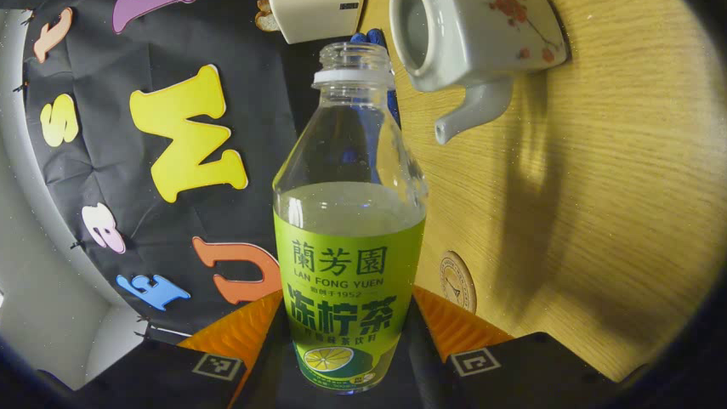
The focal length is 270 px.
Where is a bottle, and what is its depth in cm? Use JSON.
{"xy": [349, 186], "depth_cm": 8.8}
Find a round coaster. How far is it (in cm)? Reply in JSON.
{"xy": [458, 275], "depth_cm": 26.9}
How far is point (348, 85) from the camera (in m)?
0.10
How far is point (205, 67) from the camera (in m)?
0.53
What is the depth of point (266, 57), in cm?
53.1
